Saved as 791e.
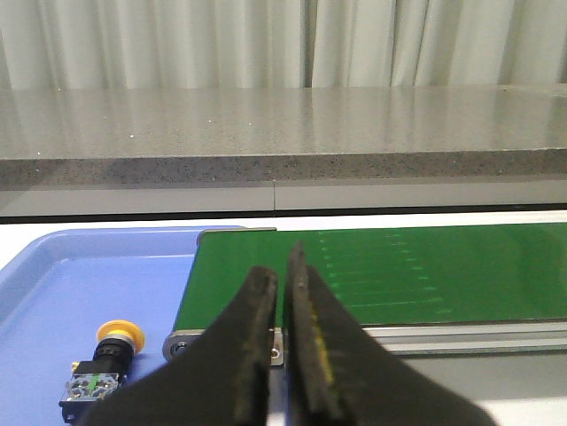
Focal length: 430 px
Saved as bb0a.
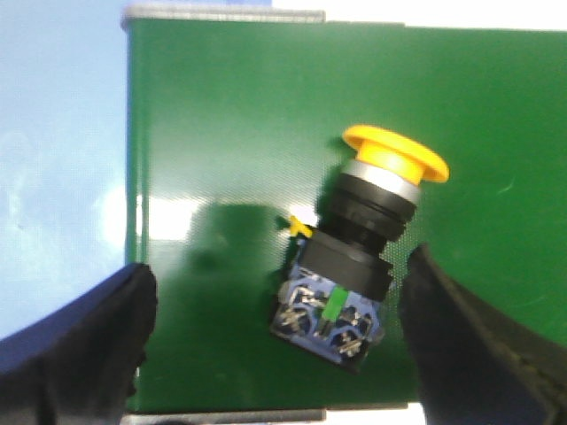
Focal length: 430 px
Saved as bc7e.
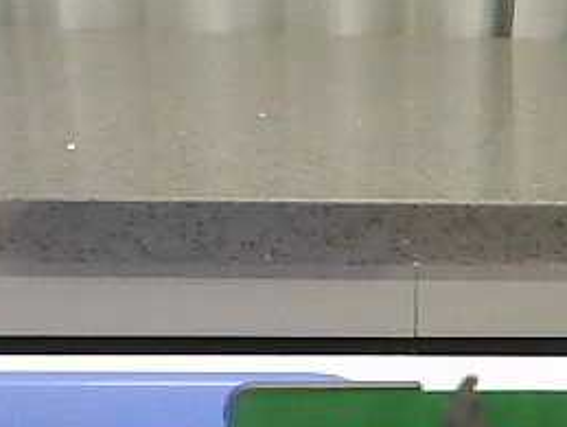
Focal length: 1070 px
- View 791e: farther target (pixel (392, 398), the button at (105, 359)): the button at (105, 359)
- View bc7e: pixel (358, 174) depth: 0.663 m
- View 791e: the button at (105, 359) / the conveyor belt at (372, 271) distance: 0.224 m
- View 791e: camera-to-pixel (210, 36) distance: 1.128 m
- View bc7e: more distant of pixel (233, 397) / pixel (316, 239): pixel (316, 239)
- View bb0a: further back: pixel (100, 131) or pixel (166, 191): pixel (100, 131)
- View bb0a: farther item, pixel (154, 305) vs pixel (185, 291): pixel (185, 291)
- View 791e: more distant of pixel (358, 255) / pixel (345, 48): pixel (345, 48)
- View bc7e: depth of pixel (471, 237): 0.609 m
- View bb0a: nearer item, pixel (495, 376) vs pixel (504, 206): pixel (495, 376)
